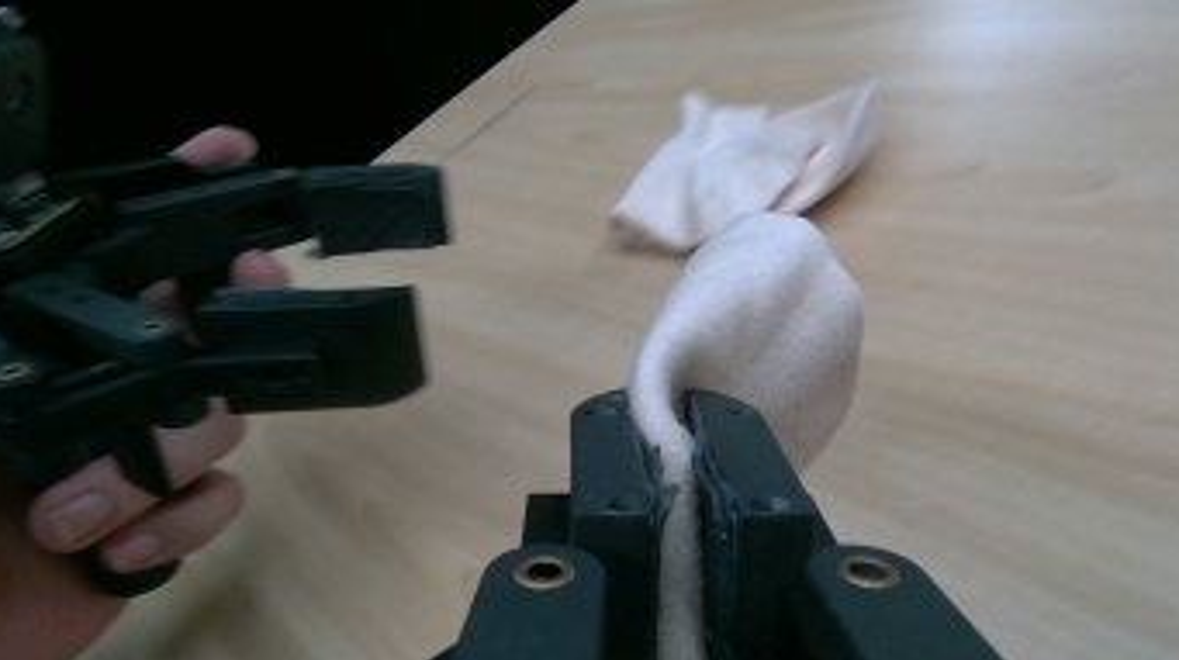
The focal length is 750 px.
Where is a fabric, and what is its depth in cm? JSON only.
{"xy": [745, 160], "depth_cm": 30.0}
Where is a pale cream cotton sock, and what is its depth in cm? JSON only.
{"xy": [752, 336], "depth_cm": 11.5}
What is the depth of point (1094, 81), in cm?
28.0
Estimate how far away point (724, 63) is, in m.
0.406
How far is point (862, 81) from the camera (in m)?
0.342
